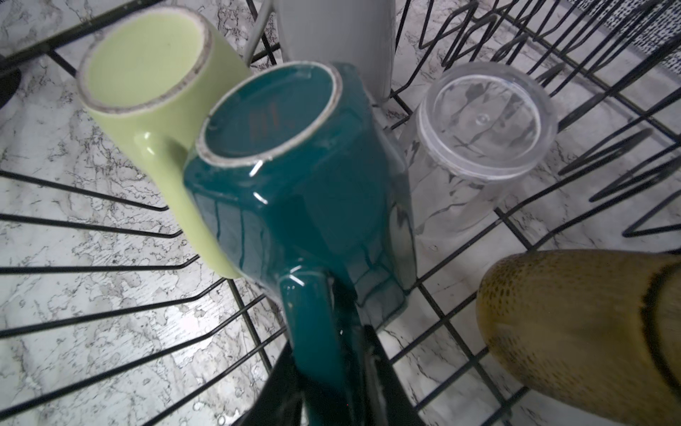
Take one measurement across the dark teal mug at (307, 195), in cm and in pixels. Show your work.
Actual size ≈ 9.9 cm
Edge pixels: (244, 81), (380, 326)
Size in pixels = √((380 − 244)² + (326 − 81)²) = 280 px
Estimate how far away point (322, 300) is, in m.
0.07
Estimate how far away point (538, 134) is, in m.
0.11
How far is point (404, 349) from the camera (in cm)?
16.8
